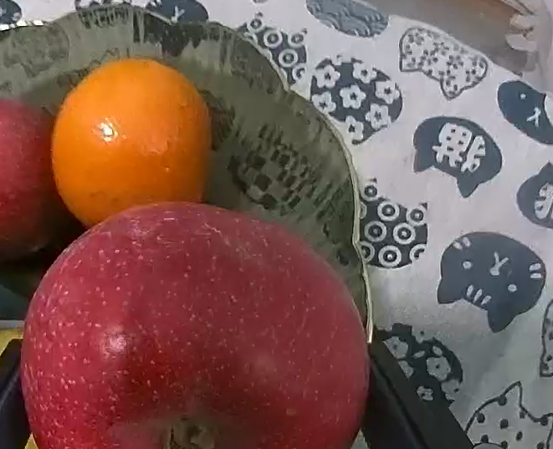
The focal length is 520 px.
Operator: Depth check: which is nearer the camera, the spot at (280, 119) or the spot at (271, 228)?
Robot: spot at (271, 228)
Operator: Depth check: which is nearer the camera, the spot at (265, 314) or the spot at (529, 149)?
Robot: spot at (265, 314)
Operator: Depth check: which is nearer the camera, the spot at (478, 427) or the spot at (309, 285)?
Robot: spot at (309, 285)
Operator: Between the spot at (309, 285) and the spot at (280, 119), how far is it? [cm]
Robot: 10.2
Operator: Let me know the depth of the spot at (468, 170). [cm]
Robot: 20.1
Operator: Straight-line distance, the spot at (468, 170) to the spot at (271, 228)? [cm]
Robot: 13.3
